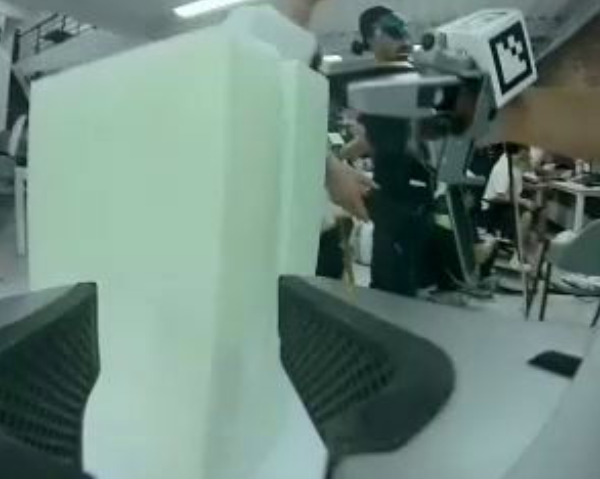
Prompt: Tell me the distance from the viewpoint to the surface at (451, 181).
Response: 32.3 cm

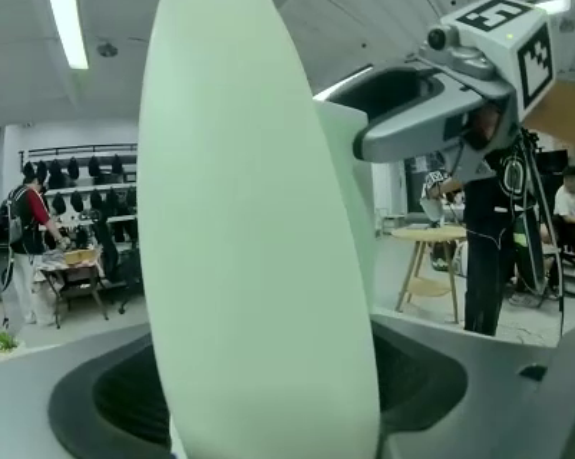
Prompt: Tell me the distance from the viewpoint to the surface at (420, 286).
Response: 171.4 cm

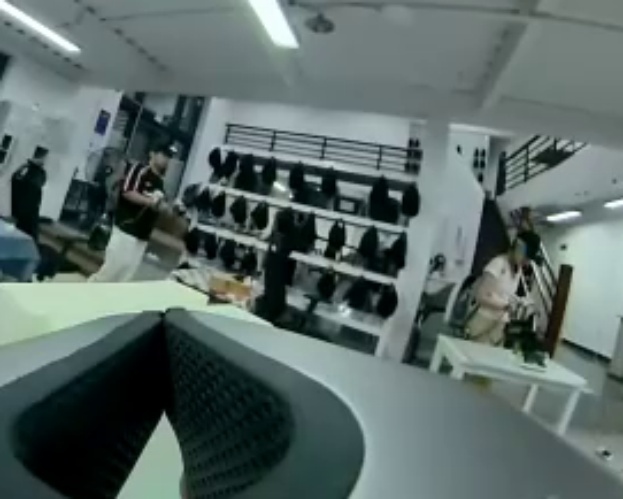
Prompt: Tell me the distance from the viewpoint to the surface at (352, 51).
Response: 297.6 cm

